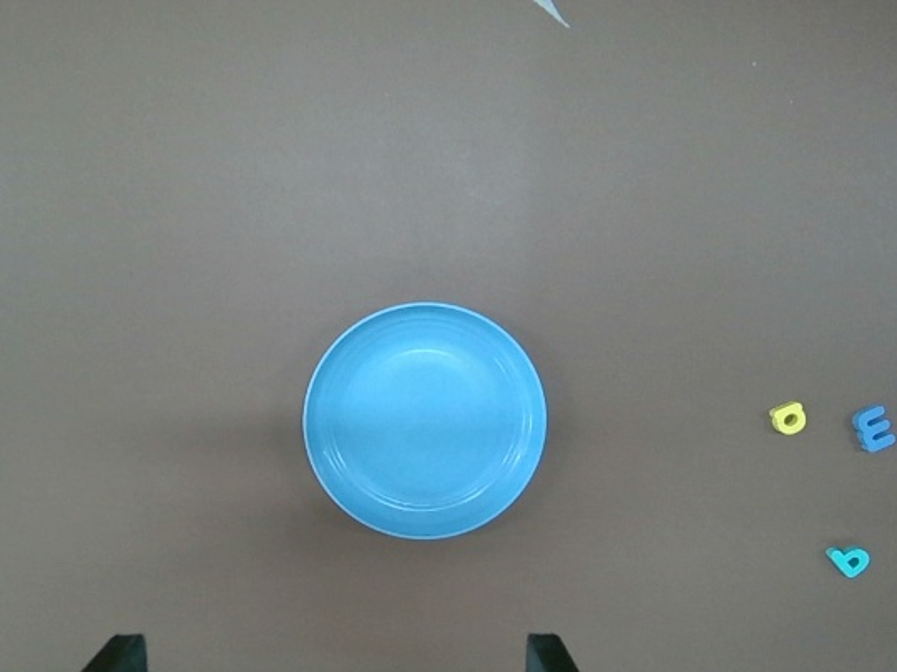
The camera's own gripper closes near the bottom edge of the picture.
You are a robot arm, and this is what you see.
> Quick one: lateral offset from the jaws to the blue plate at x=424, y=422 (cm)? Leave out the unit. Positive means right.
4.8
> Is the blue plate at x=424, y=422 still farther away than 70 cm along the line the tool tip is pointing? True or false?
False.
